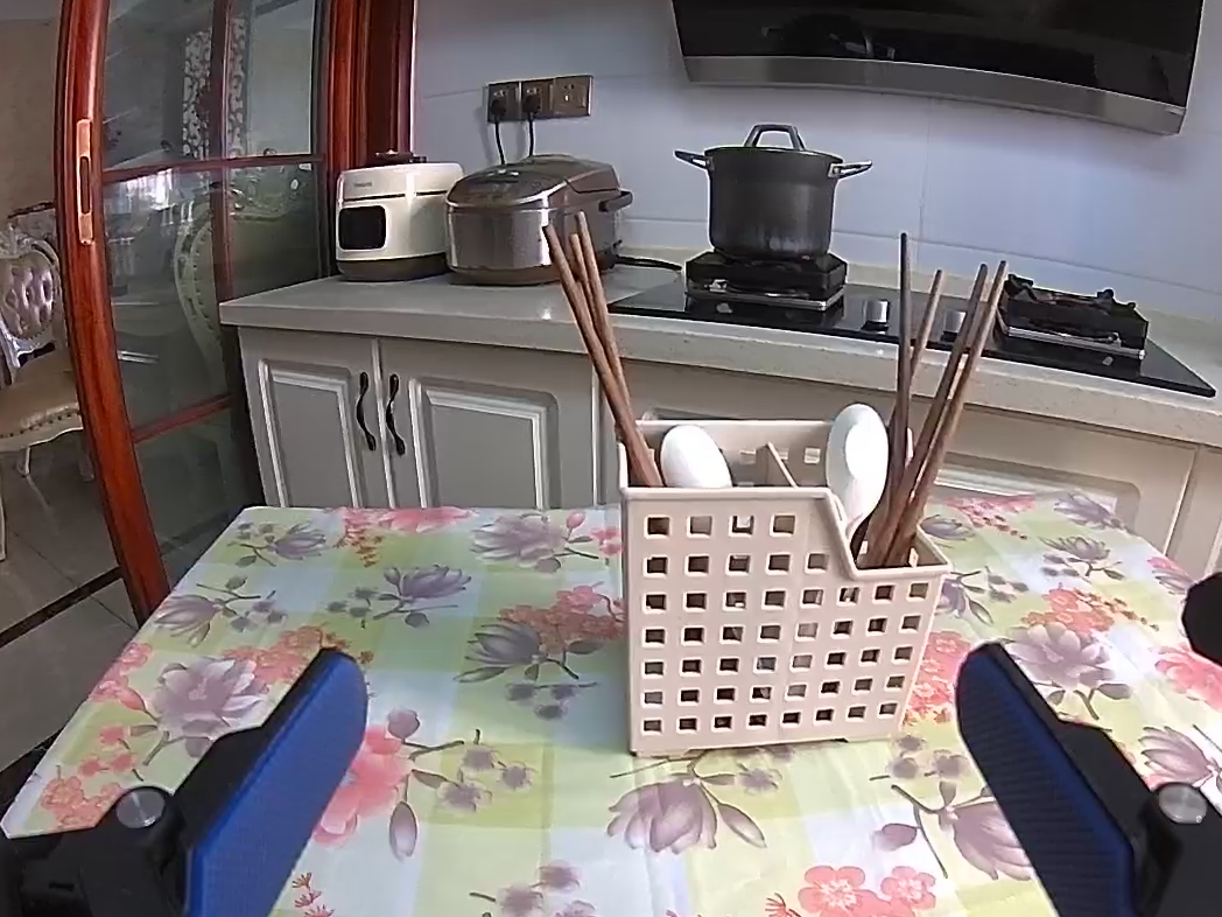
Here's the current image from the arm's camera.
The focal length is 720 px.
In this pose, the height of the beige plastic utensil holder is 145 millimetres.
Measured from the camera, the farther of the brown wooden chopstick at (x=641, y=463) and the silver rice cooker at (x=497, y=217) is the silver rice cooker.
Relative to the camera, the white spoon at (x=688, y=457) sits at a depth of 336 millimetres.
